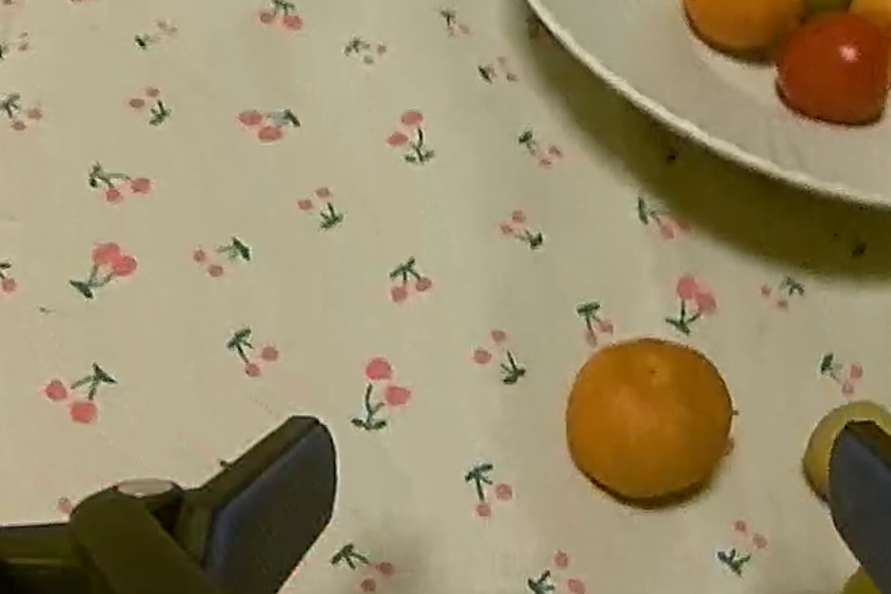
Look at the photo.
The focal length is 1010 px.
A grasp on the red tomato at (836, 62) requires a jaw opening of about 4 cm.
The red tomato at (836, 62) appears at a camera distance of 31 cm.
